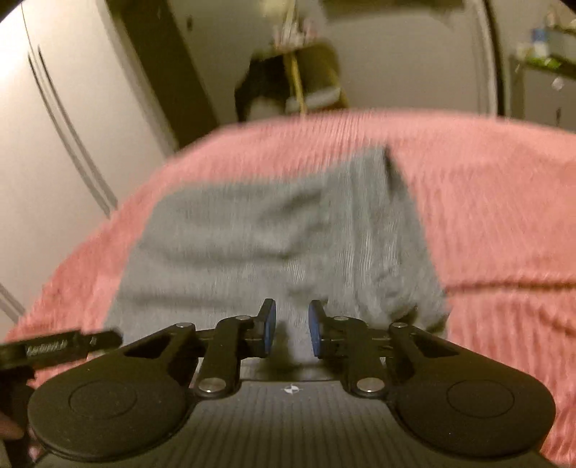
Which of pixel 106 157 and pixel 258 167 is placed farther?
pixel 106 157

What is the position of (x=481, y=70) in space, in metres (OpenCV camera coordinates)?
(1.168, -1.087, 1.064)

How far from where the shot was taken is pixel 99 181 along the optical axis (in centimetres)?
109.5

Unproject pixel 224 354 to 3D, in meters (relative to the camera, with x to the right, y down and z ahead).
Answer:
(-0.019, 0.031, 0.071)

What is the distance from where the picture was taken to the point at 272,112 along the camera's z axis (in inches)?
66.97

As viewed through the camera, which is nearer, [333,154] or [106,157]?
[333,154]

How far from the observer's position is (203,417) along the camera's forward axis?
4.6 cm

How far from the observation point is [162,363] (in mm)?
62

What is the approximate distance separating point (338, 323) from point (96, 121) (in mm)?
1523

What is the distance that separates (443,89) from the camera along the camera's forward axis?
1.32 m

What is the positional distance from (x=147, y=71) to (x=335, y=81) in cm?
217.8

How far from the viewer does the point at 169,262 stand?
227 mm

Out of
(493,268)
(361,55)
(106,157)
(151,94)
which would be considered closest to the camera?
(493,268)

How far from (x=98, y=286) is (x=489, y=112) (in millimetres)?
1888

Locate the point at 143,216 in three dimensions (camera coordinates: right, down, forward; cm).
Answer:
(-28.6, -5.7, 45.8)

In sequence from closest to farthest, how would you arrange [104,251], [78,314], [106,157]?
[78,314] → [104,251] → [106,157]

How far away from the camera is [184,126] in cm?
247.5

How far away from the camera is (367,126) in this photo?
427 mm

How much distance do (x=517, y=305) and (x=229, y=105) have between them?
8.519 ft

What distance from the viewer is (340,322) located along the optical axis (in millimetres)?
98

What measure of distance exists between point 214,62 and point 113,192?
5.205 feet

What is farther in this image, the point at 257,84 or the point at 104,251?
the point at 257,84

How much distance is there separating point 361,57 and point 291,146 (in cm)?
155.9
